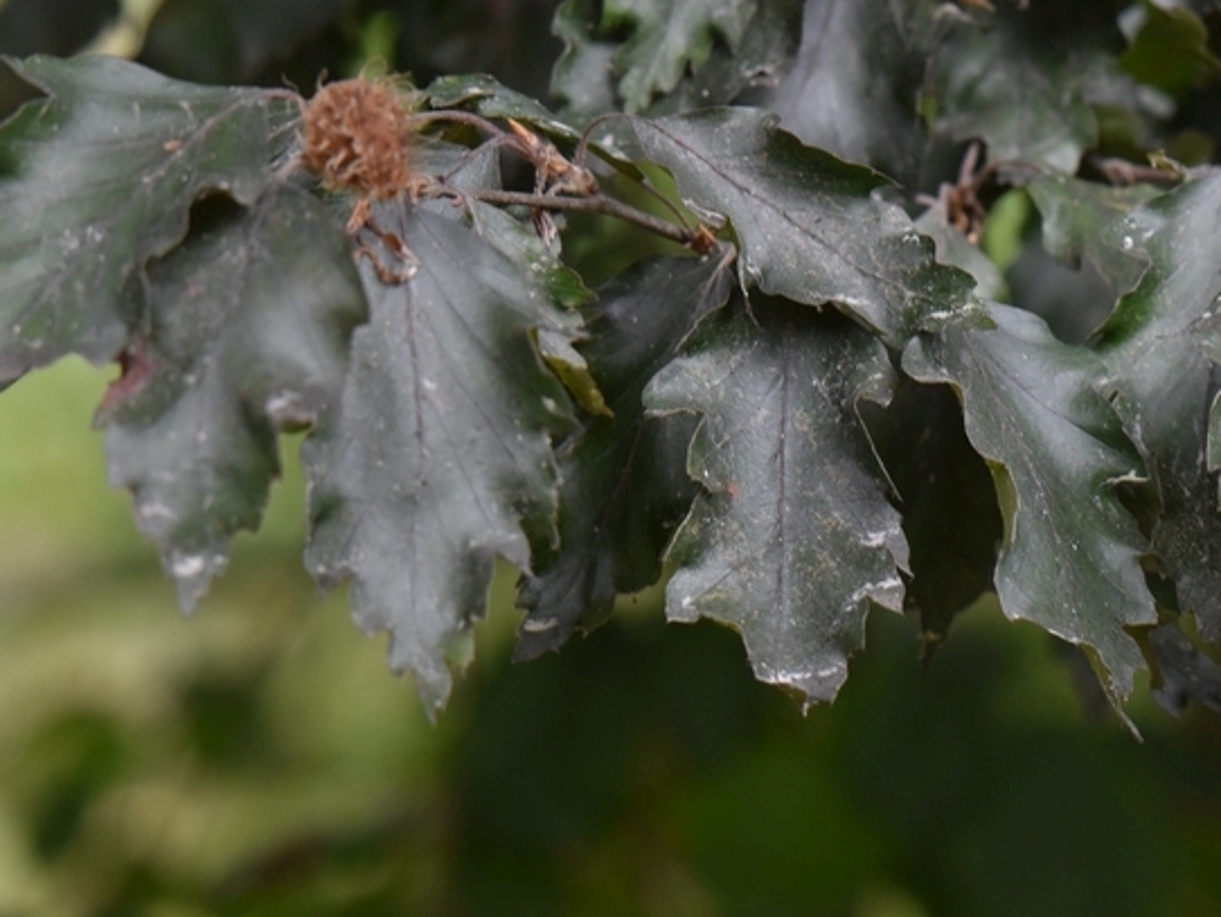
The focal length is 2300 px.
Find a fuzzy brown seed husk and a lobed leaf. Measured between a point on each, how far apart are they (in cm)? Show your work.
Fuzzy brown seed husk: at (359, 138), depth ≈ 36.0 cm
Lobed leaf: at (440, 435), depth ≈ 35.9 cm
Difference across the image ≈ 4.8 cm
Depth difference = 36.0 − 35.9 = 0.1 cm
Distance = √(difference across the image² + depth difference²) = √(4.8² + 0.1²) = 4.8 cm
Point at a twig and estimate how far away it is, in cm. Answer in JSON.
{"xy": [604, 208], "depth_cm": 38.5}
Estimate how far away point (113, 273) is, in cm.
34.0
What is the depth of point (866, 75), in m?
0.46
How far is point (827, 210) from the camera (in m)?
0.38
